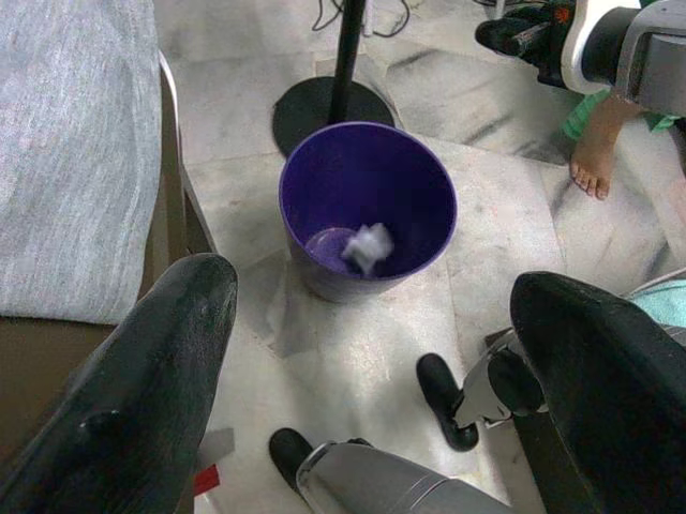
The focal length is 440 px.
To pick up the crumpled white paper, how wide is it across (cm)?

8.9 centimeters

What's the depth to the crumpled white paper (cm)?

85.0 centimeters

